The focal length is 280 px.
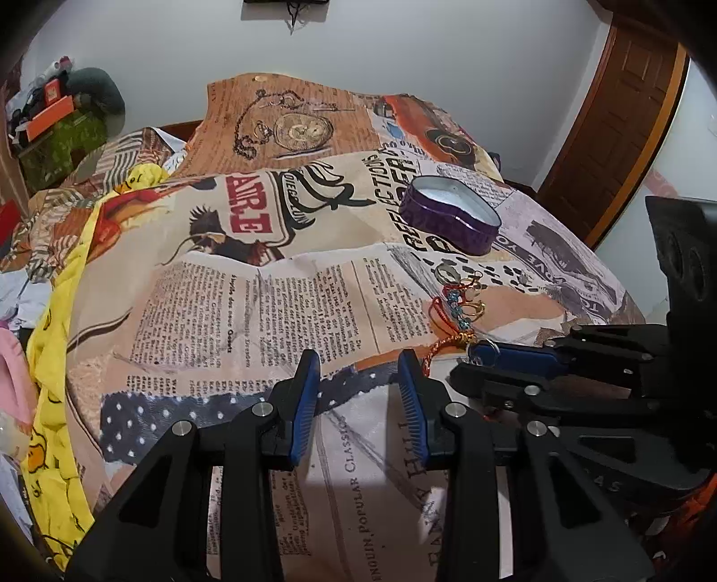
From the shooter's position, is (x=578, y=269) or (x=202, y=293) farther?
(x=578, y=269)

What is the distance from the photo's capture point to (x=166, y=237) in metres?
0.20

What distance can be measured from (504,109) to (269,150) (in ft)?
5.65

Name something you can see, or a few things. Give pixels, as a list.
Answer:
- wooden door (618,130)

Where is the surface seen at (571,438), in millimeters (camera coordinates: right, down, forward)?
(76, 54, 65)

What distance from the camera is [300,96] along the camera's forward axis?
1.765 feet

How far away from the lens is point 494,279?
21.6 centimetres

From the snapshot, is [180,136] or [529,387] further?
[180,136]

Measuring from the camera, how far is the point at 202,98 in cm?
101.0

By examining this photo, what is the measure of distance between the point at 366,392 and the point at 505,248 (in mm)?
229

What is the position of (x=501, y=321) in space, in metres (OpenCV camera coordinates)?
(0.101, 0.024, 0.177)

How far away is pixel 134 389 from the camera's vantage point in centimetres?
11.1

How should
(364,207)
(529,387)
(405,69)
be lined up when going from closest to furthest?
(529,387)
(364,207)
(405,69)

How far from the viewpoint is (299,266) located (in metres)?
0.20

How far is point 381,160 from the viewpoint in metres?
0.34

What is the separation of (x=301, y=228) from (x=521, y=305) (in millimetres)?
204

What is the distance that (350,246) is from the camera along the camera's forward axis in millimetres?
218

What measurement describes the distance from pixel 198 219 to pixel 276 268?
0.10 meters
